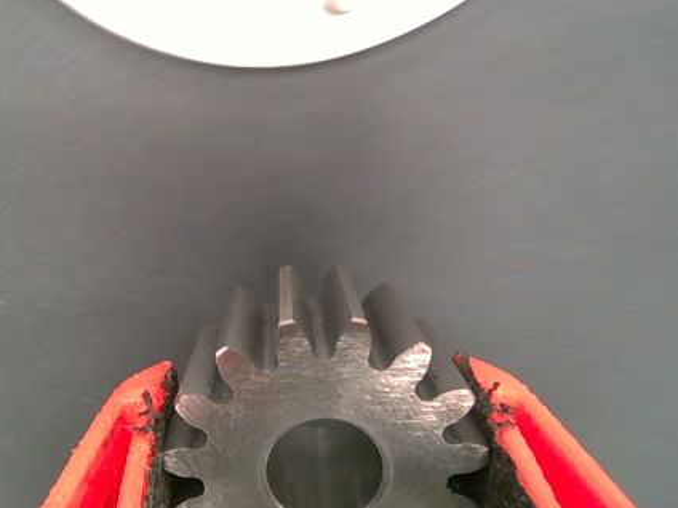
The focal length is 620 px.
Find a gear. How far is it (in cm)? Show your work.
Position in the image: (327, 462)
Edge pixels: (177, 403), (470, 472)
Apparent span = √((470 - 177)² + (472 - 403)²) = 301 px
Physical span ≈ 3.8 cm
Depth = focal length × physical span / apparent span = 620 × 3.8 / 301 = 7.8 cm
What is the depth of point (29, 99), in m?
0.13
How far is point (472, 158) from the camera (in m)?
0.13
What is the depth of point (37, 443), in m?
0.14
